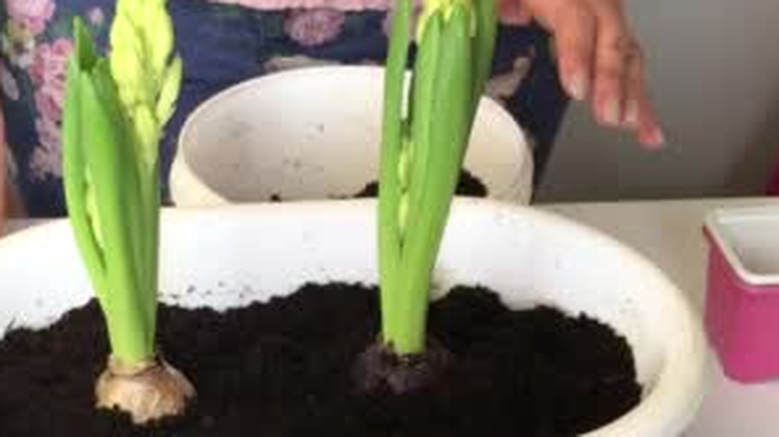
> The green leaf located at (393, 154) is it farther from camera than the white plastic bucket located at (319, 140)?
no
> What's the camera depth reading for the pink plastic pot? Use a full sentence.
The pink plastic pot is at a depth of 1.206 m.
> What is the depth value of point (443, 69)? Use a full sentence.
From the viewpoint of this photo, point (443, 69) is 0.935 m away.
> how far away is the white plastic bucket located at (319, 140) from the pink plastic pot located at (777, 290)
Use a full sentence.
From the pink plastic pot located at (777, 290) to the white plastic bucket located at (319, 140) it is 0.290 m.
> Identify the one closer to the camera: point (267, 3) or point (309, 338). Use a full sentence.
Of the two, point (267, 3) and point (309, 338), the one nearest the camera is point (309, 338).
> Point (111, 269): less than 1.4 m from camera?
yes
